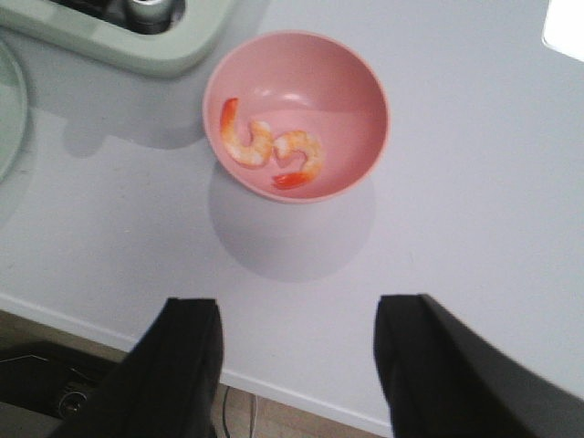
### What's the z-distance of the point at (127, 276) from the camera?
Maybe 13.1 in.

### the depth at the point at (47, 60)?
It's 14.4 in away.

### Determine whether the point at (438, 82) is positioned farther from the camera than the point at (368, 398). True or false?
True

